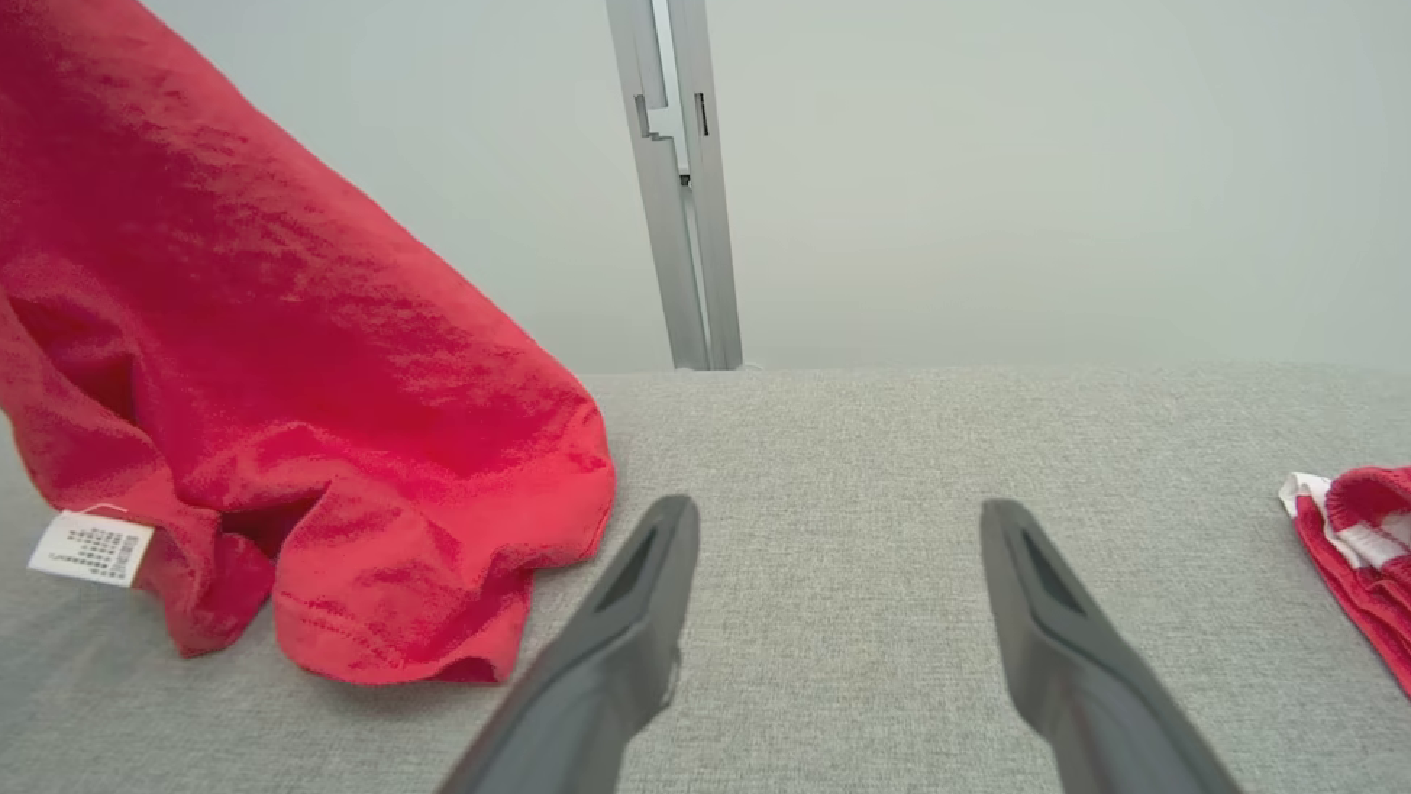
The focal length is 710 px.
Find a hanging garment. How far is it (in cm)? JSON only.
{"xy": [248, 377], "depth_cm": 26.4}
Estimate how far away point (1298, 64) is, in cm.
60.0
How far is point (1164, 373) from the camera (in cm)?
42.9
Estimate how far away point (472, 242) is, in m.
0.707
